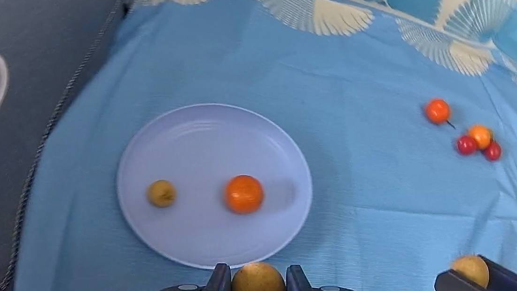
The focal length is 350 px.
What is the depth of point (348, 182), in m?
0.393
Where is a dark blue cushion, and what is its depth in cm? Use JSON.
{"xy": [12, 85], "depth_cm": 24.9}
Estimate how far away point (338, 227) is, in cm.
36.0
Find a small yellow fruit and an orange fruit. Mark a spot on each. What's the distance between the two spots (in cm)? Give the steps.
Small yellow fruit: pixel (161, 192), depth ≈ 32.1 cm
Orange fruit: pixel (243, 194), depth ≈ 32.7 cm
Offset in the image plane ≈ 7.7 cm
Depth offset = 32.7 - 32.1 = 0.6 cm
Total distance = sqrt(offset in the image plane^2 + depth offset^2) = sqrt(7.7^2 + 0.6^2) = 7.7 cm
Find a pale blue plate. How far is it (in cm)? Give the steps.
Pixel: (200, 137)
Edges: (117, 194), (311, 177)
Size in the image = sqrt((311 - 117)^2 + (194 - 177)^2) = 195 px
Physical size ≈ 19.3 cm
Distance = focal length * physical size / size in the image = 350 * 19.3 / 195 = 34.6 cm
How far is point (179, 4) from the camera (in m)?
0.509
